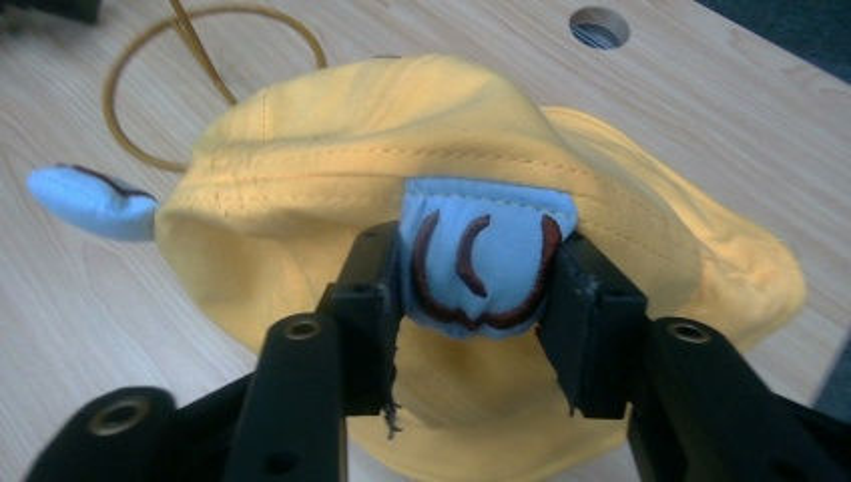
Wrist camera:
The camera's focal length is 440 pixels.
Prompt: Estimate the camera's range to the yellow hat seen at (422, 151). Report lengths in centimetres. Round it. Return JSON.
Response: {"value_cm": 10}

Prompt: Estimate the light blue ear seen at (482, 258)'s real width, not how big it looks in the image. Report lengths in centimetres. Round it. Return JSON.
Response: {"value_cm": 3}

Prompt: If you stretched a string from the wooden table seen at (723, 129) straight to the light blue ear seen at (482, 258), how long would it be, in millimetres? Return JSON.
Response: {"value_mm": 317}

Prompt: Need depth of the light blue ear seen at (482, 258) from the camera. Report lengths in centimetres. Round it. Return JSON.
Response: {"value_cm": 9}

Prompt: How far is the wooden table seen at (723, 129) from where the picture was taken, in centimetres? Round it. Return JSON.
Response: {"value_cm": 32}

